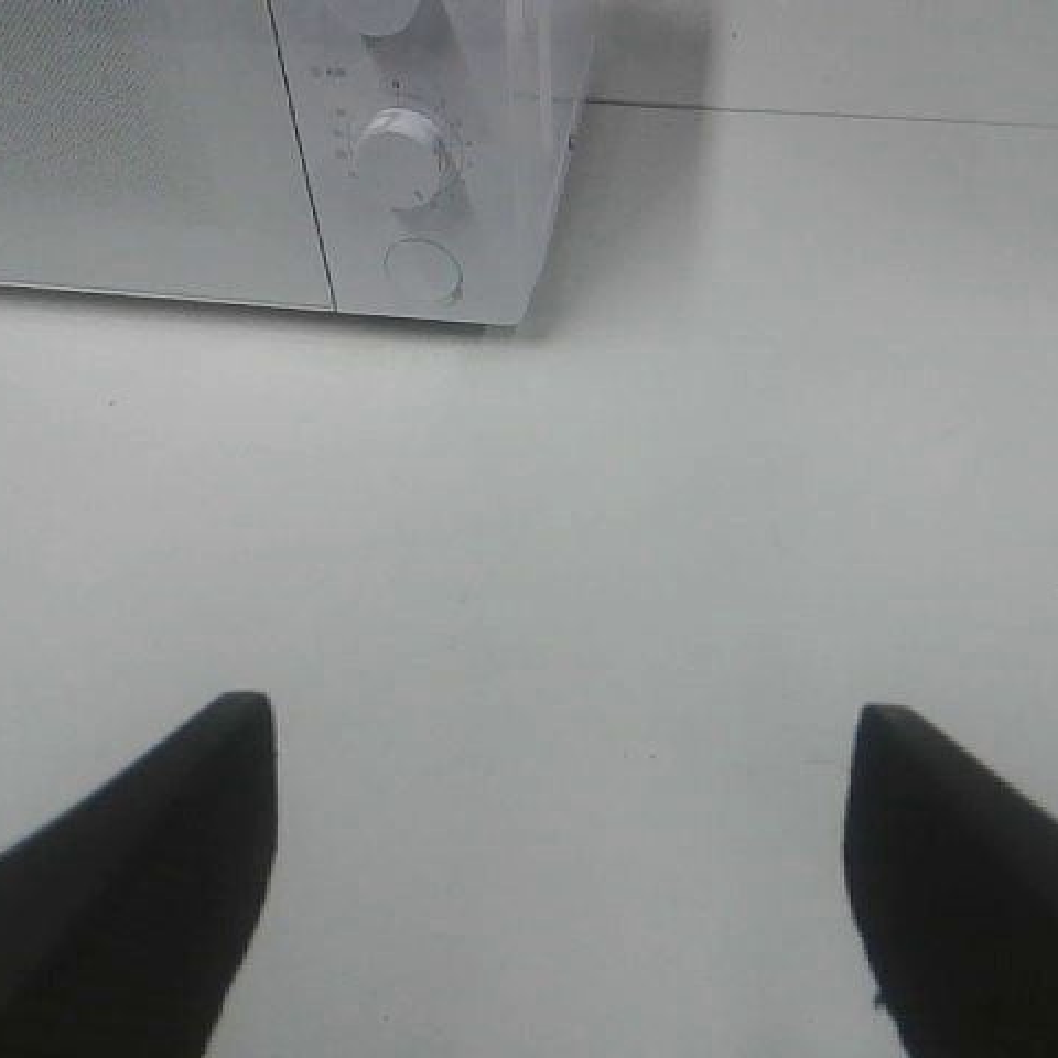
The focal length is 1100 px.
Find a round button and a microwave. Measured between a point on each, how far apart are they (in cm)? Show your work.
Round button: at (422, 270), depth ~ 48.8 cm
Microwave: at (322, 155), depth ~ 45.2 cm
Gap across the image ~ 5.3 cm
Depth gap = 48.8 - 45.2 = 3.6 cm
Straight-line distance = sqrt(gap across the image**2 + depth gap**2) = sqrt(5.3**2 + 3.6**2) = 6.4 cm
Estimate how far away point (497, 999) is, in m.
0.339
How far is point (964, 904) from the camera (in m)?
0.094
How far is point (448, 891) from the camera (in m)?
0.360
